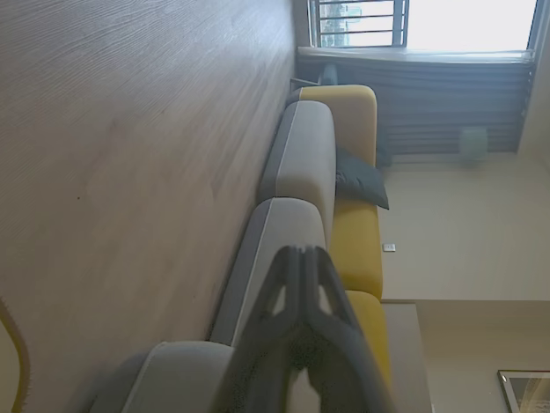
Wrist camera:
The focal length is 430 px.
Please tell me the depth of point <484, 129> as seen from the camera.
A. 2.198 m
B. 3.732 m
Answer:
B. 3.732 m
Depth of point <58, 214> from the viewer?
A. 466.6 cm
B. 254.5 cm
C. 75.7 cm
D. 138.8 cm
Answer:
C. 75.7 cm
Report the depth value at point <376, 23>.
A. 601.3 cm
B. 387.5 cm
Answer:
B. 387.5 cm
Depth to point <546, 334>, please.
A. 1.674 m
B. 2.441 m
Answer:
B. 2.441 m
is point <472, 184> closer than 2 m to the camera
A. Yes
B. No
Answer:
B. No
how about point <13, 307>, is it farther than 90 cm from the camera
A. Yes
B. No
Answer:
B. No
